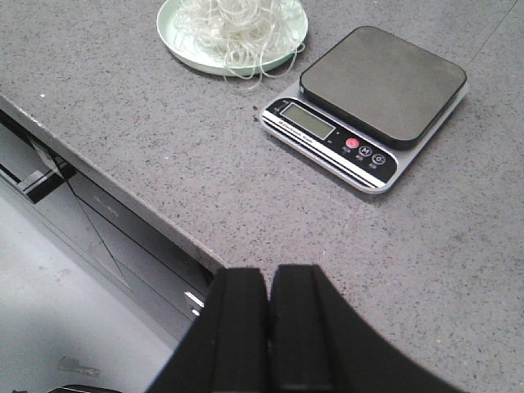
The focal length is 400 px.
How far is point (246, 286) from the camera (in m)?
0.097
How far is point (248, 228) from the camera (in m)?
0.355
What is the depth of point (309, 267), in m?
0.108
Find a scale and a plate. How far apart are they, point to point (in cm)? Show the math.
Scale: at (363, 110), depth: about 39.6 cm
Plate: at (184, 49), depth: about 47.7 cm
Difference across the image: about 20.9 cm
Depth difference = 47.7 - 39.6 = 8.1 cm
Straight-line distance = sqrt(difference across the image^2 + depth difference^2) = sqrt(20.9^2 + 8.1^2) = 22.4 cm
